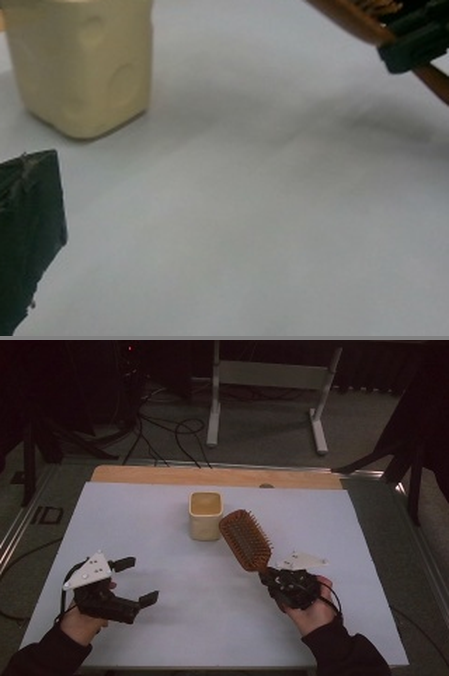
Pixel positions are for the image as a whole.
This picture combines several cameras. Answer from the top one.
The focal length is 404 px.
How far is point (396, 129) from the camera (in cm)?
37.9
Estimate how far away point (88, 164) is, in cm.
28.8
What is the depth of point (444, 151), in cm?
36.3
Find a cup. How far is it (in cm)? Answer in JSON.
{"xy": [78, 41], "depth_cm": 24.7}
